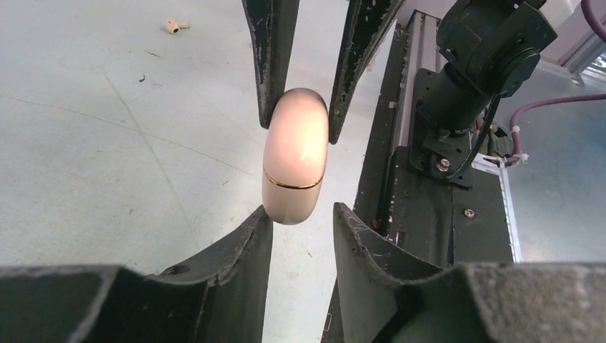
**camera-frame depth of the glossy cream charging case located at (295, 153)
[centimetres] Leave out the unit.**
10.1

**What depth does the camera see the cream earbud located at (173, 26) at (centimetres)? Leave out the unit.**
38.3

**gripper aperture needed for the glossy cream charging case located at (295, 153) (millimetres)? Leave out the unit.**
22

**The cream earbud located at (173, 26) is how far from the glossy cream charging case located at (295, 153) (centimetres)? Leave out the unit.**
36.9

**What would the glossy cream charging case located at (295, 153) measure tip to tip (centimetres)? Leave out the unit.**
5.2

